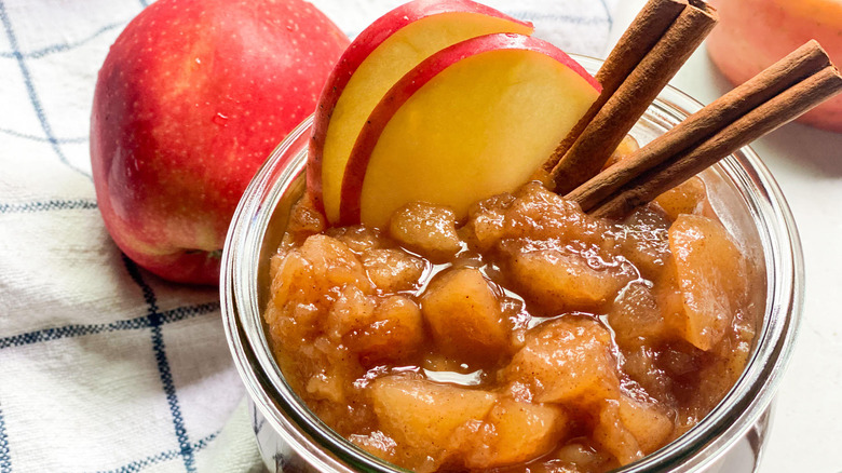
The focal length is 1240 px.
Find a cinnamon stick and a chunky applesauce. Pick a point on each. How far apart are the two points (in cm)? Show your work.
Cinnamon stick: pixel (704, 122), depth ~ 21.8 cm
Chunky applesauce: pixel (515, 328), depth ~ 20.3 cm
Difference in the image plane ~ 4.9 cm
Depth difference = 21.8 - 20.3 = 1.5 cm
Total distance = sqrt(difference in the image plane**2 + depth difference**2) = sqrt(4.9**2 + 1.5**2) = 5.1 cm
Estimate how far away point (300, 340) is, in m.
0.202
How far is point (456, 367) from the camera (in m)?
0.203
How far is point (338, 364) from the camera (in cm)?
19.9
